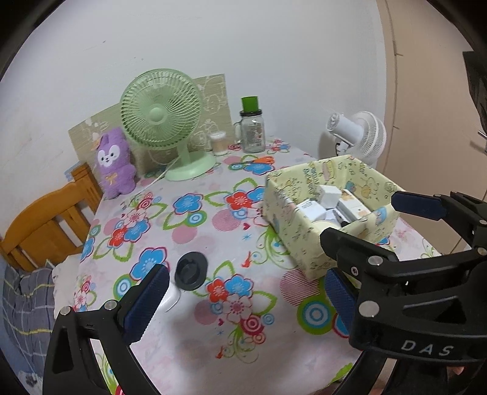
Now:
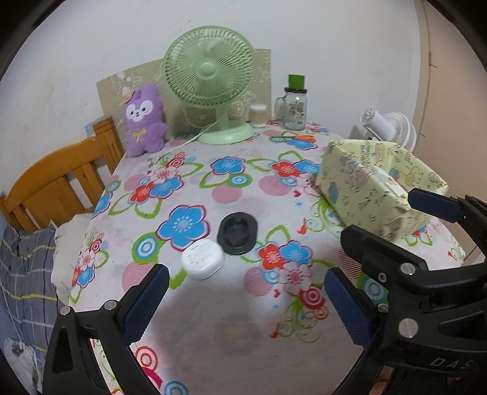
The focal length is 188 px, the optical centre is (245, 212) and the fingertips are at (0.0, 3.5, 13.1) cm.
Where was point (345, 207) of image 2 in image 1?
[285, 238]
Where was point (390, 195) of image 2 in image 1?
[314, 231]
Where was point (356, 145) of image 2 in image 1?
[297, 170]
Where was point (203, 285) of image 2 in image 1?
[165, 316]
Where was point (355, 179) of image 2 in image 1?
[286, 214]
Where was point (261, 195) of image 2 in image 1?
[213, 232]
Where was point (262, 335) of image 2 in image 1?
[209, 356]
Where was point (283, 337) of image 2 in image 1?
[226, 357]
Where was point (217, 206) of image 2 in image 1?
[176, 247]
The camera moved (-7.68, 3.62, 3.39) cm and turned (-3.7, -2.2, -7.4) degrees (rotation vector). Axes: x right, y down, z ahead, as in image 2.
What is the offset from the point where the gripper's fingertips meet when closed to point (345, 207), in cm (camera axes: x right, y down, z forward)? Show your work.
Match in image 1: (285, 238)
Lens distortion: too large to triangulate
Depth by eye ~ 24.1 cm
Right of the camera ~ 14.3 cm
Down from the camera ~ -0.6 cm
Offset = (right, down, depth) - fingertips = (14.3, -0.6, 24.1) - (0.0, 3.5, 13.1) = (14.3, -4.1, 11.0) cm
Between the fingers? no
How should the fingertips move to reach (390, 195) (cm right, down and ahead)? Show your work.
Match in image 1: (314, 231)
Lens distortion: too large to triangulate
Depth by eye ~ 15.5 cm
Right of the camera ~ 15.5 cm
Down from the camera ~ -1.8 cm
Offset = (right, down, depth) - fingertips = (15.5, -1.8, 15.5) - (0.0, 3.5, 13.1) = (15.5, -5.3, 2.4) cm
Between the fingers? no
